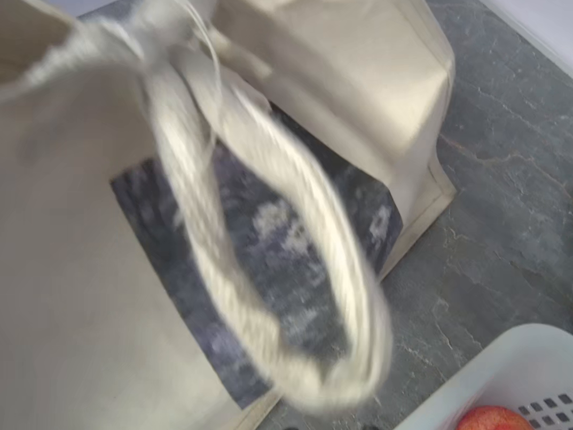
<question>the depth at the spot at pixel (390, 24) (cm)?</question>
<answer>18.9cm</answer>
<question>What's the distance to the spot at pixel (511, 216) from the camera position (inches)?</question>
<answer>13.6in</answer>
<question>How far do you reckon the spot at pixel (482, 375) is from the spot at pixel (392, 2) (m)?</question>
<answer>0.199m</answer>
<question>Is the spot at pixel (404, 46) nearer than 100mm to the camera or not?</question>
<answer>no</answer>
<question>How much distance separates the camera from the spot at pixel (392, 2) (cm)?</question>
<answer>18.5cm</answer>
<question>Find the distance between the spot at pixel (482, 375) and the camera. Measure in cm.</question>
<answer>19.4cm</answer>
